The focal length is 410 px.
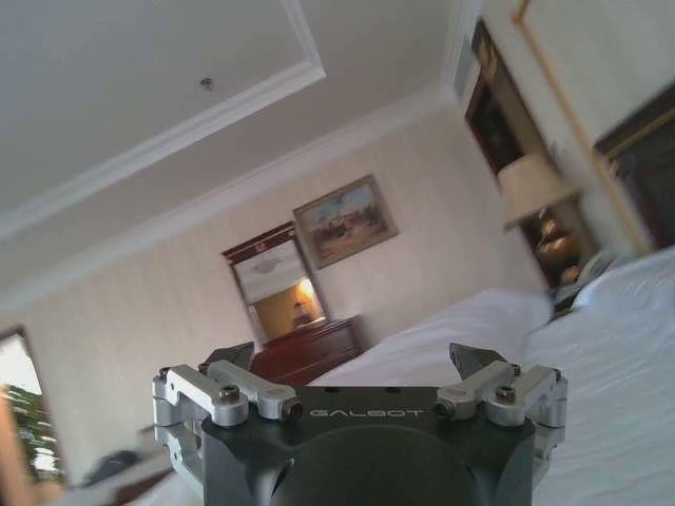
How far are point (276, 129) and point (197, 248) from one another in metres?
1.369

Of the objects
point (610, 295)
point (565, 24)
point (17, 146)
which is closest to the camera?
point (610, 295)

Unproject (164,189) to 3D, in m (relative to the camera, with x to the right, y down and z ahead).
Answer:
(-1.374, -0.545, 3.350)

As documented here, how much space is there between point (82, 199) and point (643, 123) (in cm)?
330.2

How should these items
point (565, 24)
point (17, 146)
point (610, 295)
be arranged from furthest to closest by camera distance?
point (17, 146), point (565, 24), point (610, 295)

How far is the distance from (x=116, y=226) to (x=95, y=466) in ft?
6.911

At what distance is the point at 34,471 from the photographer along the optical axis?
4555mm

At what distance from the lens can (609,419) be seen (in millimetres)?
682

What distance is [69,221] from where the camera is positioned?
3.222 metres

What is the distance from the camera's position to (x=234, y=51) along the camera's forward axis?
2.369 meters

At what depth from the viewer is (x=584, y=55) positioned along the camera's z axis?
1653 millimetres

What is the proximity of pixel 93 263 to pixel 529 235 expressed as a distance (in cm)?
390.1

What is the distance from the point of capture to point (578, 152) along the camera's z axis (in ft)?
6.527

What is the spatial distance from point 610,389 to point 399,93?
10.098ft

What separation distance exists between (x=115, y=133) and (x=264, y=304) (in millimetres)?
1752

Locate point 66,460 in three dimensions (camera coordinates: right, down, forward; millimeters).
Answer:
(-2472, 1899, 3805)

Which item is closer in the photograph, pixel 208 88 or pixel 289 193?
pixel 208 88

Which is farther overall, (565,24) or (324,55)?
(324,55)

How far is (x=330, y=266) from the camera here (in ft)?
11.729

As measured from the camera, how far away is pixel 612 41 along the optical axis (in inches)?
58.23

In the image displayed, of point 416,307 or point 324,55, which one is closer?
point 324,55

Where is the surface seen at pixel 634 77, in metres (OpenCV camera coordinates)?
(1.064, -0.632, 1.447)

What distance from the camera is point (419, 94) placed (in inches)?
138.38
